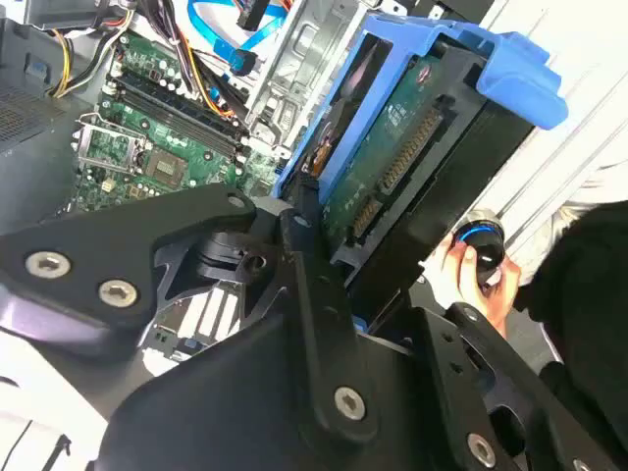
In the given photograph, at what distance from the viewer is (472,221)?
48.4 centimetres

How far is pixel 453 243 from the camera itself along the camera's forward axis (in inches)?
19.35

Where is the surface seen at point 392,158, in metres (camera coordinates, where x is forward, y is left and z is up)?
(0.103, -0.021, 0.020)

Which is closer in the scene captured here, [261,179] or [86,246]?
[86,246]

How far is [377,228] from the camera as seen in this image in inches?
4.20

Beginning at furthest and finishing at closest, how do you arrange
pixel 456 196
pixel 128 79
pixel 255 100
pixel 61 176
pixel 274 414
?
pixel 61 176 > pixel 128 79 > pixel 255 100 > pixel 456 196 > pixel 274 414

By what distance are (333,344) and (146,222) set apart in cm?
4.7

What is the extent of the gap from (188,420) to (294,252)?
49 mm

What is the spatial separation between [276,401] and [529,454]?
6.1 centimetres

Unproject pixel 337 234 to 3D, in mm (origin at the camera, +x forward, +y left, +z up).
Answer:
(117, -7, 0)

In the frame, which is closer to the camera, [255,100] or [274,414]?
[274,414]

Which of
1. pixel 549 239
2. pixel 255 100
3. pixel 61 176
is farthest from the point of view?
pixel 549 239

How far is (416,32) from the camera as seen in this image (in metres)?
0.110

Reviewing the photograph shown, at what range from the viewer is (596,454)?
8.3cm

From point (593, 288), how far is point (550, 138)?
0.264m

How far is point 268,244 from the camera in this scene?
10.9 cm

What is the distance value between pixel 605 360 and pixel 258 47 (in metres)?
0.611

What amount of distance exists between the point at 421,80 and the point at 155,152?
15.96 inches

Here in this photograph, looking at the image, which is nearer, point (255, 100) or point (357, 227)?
point (357, 227)

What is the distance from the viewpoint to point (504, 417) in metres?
0.097

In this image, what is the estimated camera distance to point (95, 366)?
0.205 ft

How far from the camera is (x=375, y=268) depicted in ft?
0.362

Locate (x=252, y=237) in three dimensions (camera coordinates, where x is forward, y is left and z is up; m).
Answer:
(0.107, 0.016, -0.001)
